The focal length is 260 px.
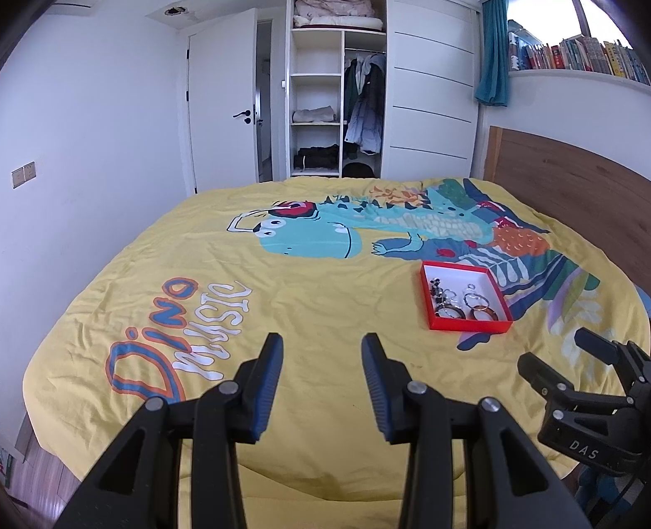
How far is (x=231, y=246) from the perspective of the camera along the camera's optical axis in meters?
0.750

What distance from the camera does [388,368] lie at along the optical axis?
93 millimetres

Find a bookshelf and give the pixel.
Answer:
[576, 55]

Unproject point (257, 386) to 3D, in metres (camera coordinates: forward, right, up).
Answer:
(0.081, -0.024, -0.043)

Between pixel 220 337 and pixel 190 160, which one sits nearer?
pixel 220 337

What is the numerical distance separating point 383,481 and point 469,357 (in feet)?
0.931

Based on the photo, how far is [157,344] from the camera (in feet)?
1.339

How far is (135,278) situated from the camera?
0.604 metres

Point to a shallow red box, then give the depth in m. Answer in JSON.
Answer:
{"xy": [468, 325], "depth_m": 0.468}

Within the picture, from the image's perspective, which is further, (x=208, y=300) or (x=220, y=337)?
(x=208, y=300)

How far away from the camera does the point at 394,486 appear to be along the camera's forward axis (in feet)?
0.761

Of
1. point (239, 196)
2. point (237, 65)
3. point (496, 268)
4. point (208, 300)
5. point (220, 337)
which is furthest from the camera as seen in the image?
point (237, 65)

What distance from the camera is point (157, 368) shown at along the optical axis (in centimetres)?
36.3

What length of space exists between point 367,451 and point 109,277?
85.1 cm

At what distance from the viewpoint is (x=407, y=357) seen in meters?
0.428

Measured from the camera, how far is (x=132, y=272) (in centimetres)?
63.1

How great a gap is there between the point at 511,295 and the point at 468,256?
204 millimetres

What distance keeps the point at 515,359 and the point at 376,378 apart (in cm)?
50.3

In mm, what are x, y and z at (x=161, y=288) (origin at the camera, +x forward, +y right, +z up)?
(569, -431, -59)
